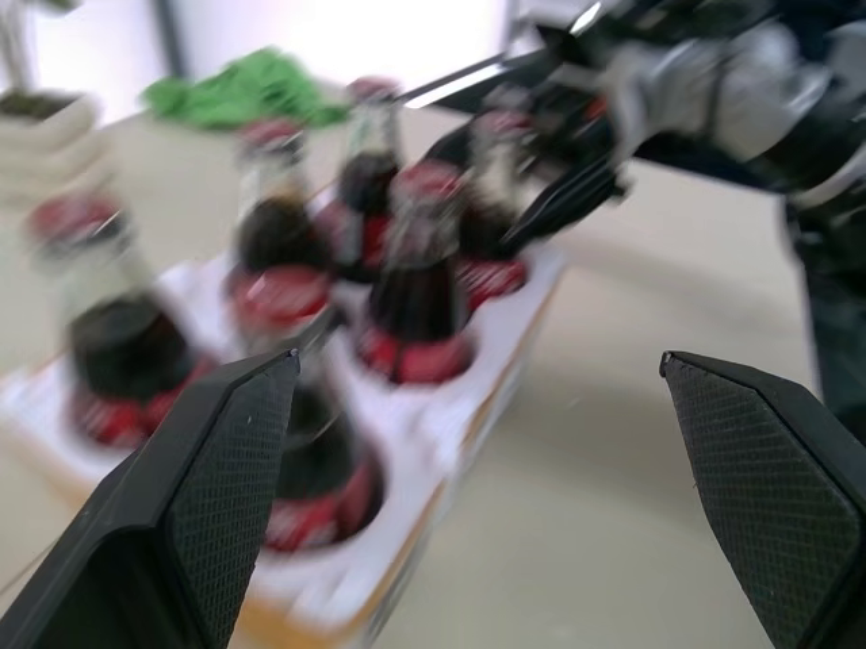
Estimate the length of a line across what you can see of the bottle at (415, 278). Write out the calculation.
True span ≈ 9.8 cm
Edges: (415, 165), (415, 383)
Span in the image = 383 - 165 = 218 px
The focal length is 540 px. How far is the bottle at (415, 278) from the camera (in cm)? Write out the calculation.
Depth = focal length · true span / span in the image = 540 · 9.8 / 218 = 24.3 cm
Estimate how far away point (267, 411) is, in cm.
8.6
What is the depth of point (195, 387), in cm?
7.6
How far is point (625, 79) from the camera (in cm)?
29.7
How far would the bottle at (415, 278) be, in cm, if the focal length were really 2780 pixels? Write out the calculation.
Depth = focal length · true span / span in the image = 2780 · 9.8 / 218 = 125.0 cm
